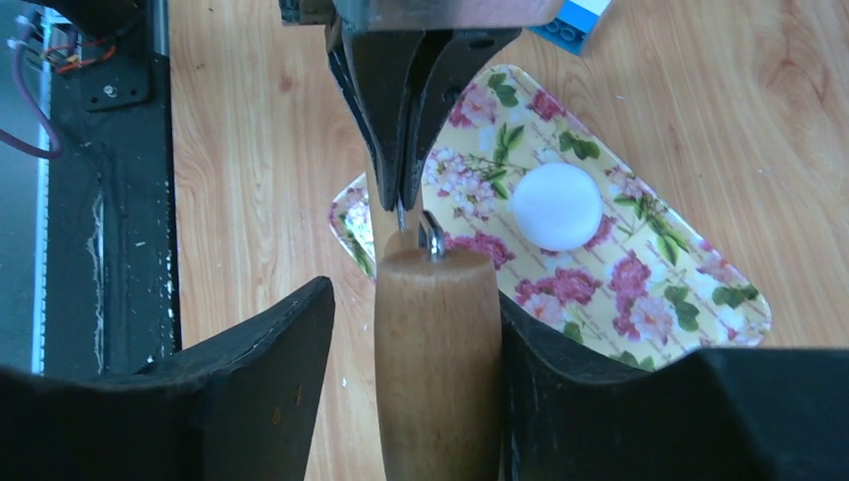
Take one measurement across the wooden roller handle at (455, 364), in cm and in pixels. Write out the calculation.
Real span ≈ 3.2 cm
Edges: (375, 364), (500, 364)
Span in pixels = 500 - 375 = 125 px
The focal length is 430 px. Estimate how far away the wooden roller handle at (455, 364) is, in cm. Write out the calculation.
Depth = focal length · real span / span in pixels = 430 · 3.2 / 125 = 11.0 cm
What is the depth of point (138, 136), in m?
0.406
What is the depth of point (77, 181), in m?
0.401
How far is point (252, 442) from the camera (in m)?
0.078
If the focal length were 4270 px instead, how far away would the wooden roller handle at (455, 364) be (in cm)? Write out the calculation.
Depth = focal length · real span / span in pixels = 4270 · 3.2 / 125 = 109.3 cm
